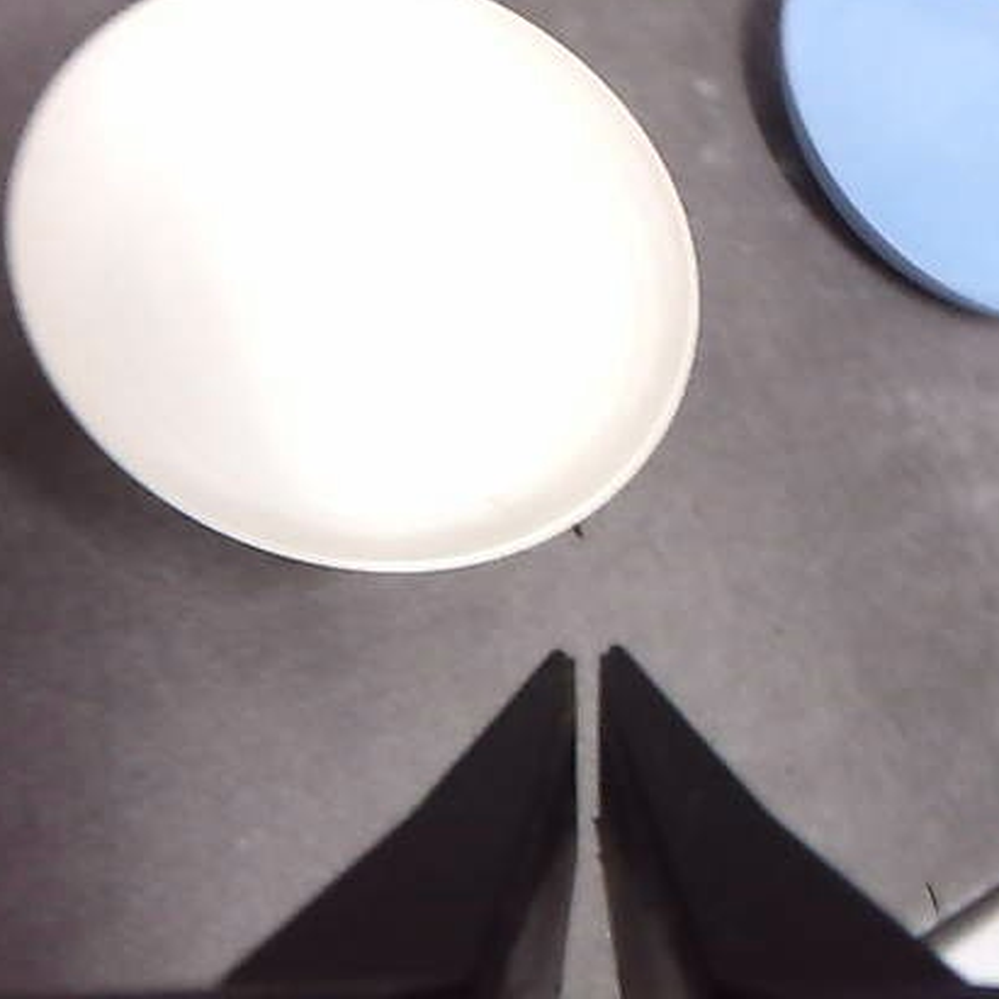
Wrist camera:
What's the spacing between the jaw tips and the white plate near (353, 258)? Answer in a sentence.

From the end effector fingertips to the white plate near (353, 258) it is 24.9cm.

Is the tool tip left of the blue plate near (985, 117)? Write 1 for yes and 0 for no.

1

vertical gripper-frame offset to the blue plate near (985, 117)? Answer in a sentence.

In the tool frame, the blue plate near (985, 117)'s up/down displacement from the approach line is 2.5cm up.

